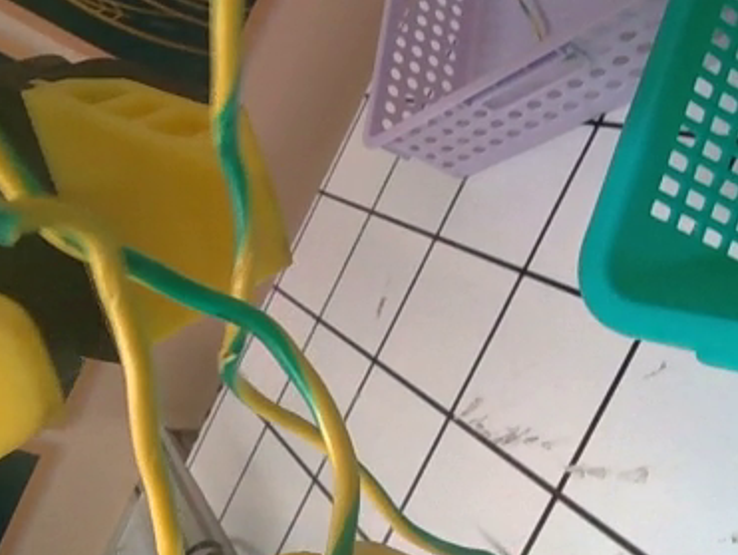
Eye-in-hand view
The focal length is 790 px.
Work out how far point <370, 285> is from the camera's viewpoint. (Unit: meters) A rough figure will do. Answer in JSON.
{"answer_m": 0.62}
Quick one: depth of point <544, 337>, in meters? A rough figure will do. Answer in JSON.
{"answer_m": 0.46}
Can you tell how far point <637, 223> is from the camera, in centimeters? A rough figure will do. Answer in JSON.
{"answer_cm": 31}
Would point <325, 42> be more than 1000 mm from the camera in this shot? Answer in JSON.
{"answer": false}
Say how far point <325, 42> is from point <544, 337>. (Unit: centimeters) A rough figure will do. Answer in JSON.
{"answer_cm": 45}
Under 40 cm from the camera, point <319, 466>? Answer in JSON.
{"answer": false}
